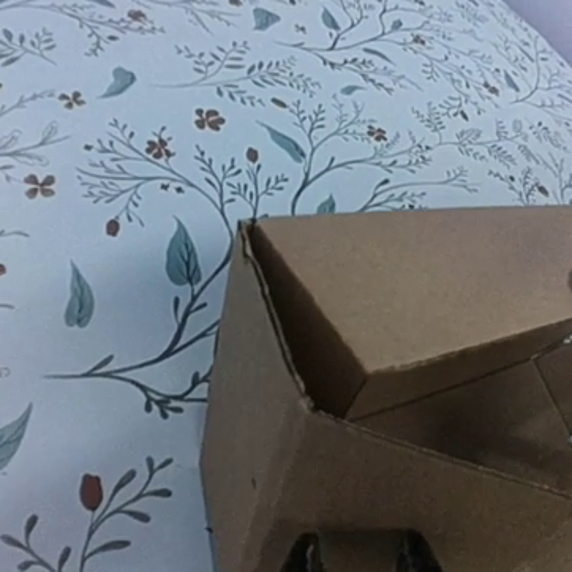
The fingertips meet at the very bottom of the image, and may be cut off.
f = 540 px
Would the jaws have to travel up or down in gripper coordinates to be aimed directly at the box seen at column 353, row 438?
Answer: The gripper should go up.
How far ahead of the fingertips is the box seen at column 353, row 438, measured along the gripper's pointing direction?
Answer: Still 0.8 centimeters.
